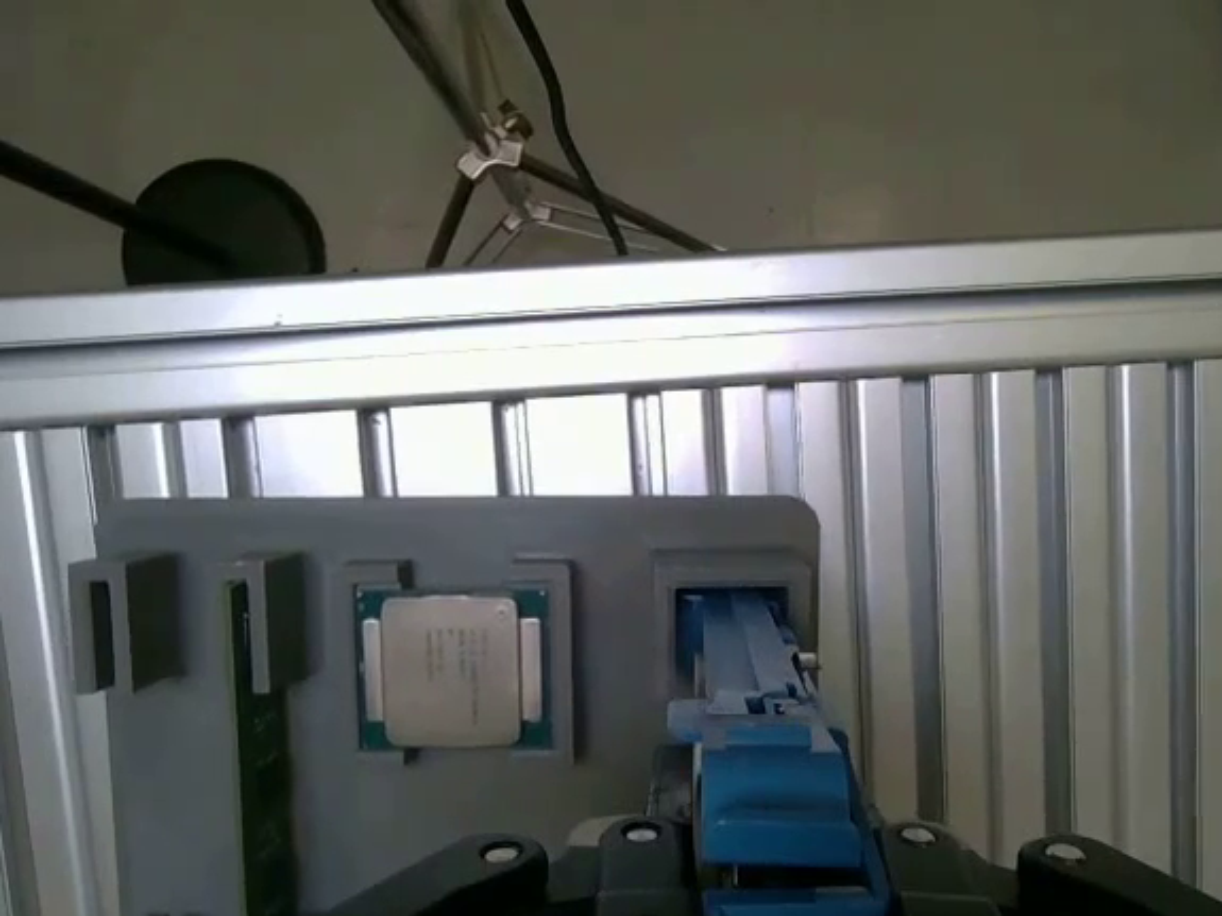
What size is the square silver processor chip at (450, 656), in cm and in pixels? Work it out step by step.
True span ≈ 4.1 cm
Endpoints: (450, 596), (450, 747)
Span in pixels = 747 − 596 = 151 px
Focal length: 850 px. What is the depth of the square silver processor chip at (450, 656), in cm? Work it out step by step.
Distance from the camera = focal length × true span ÷ span in pixels = 850 × 4.1 ÷ 151 = 23.1 cm
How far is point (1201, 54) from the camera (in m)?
1.06
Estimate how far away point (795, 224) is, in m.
1.04
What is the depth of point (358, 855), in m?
0.24
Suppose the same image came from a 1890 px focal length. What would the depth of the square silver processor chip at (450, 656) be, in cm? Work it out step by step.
Distance from the camera = focal length × true span ÷ span in pixels = 1890 × 4.1 ÷ 151 = 51.3 cm
